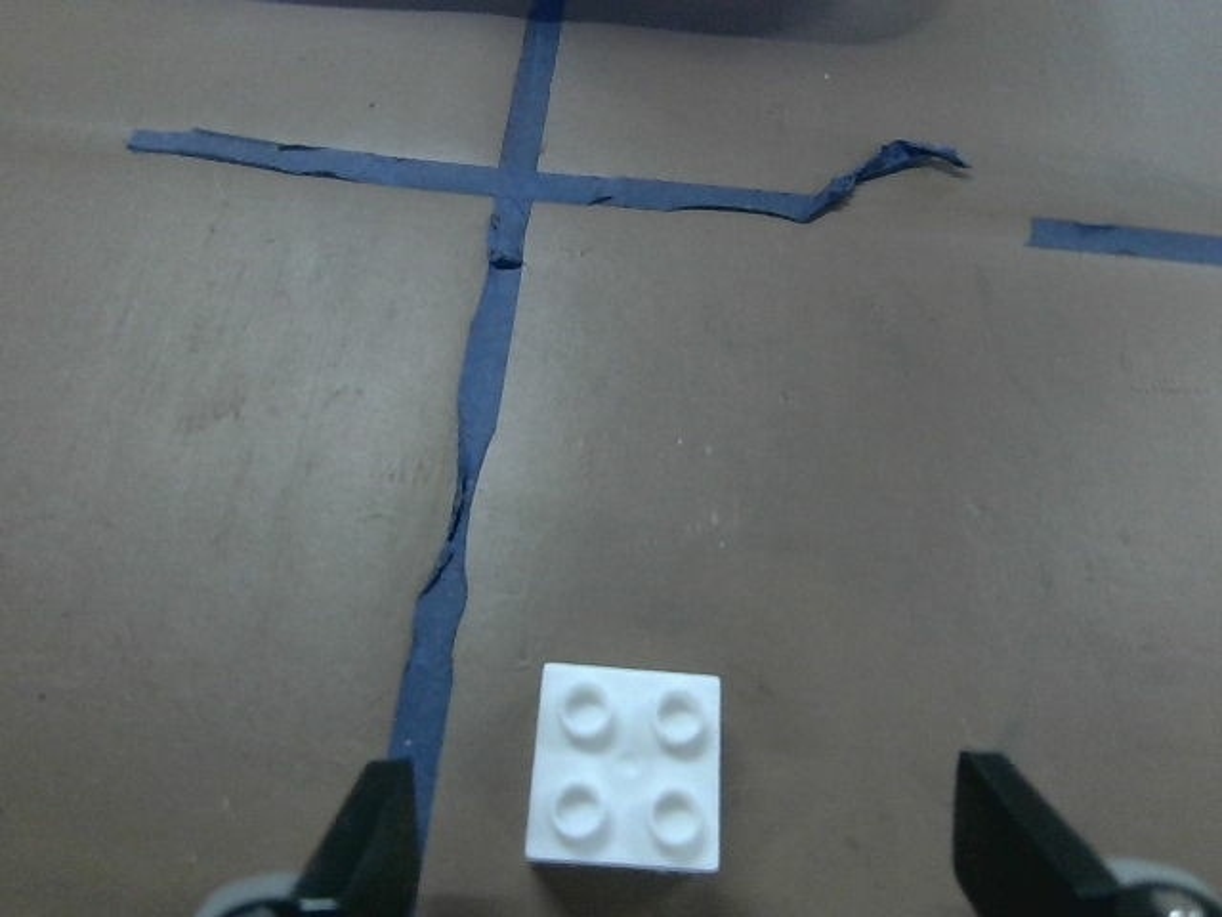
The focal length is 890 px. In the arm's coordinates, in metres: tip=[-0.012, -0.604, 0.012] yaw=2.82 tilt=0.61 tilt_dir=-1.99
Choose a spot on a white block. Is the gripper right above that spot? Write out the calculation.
White block: at (625, 784)
Going straight down, the gripper lands at: (680, 778)
Error right in the image ≈ -0.011 m
Error up in the image ≈ -0.002 m
Image right, in the arm's axes = (cos(yaw), sin(yaw)) = (cos(2.82), sin(2.82)) = (-0.949, 0.316)
Image up, in the arm's axes = (-sin(yaw), cos(yaw)) = (-0.316, -0.949)
Move = error right * image right + error up * image up = -0.011 * (-0.949, 0.316) + (-0.002) * (-0.316, -0.949) = (0.011, -0.002) m
Goal = tip + move = (-0.012, -0.604) + (0.011, -0.002) = (-0.001, -0.606) m
Distance to move = sqrt(0.011^2 + (-0.002)^2) = 0.011 m
Lined up (within 0.02 m)? 0.011 < 0.02, so yes
